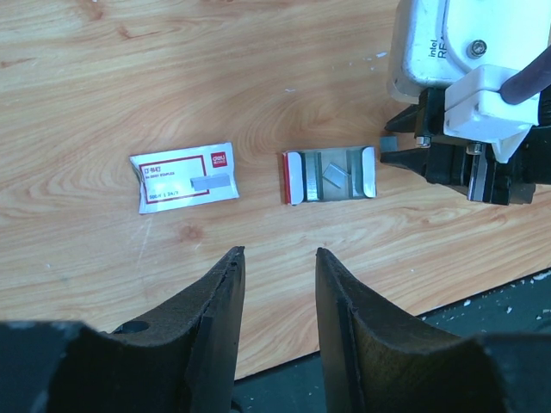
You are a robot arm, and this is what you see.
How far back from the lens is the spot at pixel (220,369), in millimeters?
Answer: 87 mm, roughly.
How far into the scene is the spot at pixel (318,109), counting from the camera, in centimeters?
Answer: It's about 27.9 cm away.
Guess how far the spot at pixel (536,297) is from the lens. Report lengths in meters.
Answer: Somewhere near 0.325 m.
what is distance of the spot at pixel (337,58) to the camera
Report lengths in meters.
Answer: 0.279 m or so.
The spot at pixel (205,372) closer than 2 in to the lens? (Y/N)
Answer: N
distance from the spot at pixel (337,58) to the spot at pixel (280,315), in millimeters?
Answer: Best guess: 198 mm.
